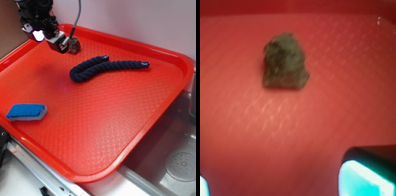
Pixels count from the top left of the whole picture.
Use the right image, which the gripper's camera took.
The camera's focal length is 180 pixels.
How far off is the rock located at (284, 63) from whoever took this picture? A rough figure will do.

Depth: 4 in.

